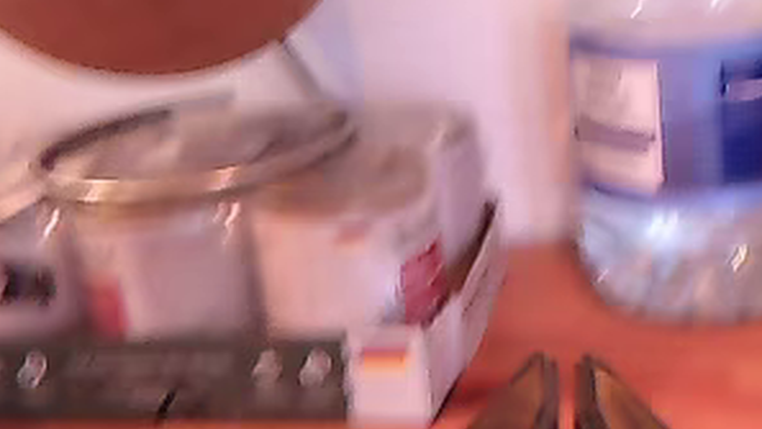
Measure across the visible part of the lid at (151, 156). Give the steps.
Actual size ≈ 17.9 cm
Edges: (40, 171), (353, 130)
Apparent size = √((353 − 40)² + (171 − 130)²) = 316 px
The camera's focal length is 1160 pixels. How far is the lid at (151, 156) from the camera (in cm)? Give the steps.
Distance = focal length × actual size / apparent size = 1160 × 17.9 / 316 = 65.7 cm
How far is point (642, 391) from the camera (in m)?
0.620
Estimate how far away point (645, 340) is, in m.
0.675
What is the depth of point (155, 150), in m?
0.694
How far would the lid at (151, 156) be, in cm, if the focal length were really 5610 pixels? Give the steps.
Distance = focal length × actual size / apparent size = 5610 × 17.9 / 316 = 317.8 cm
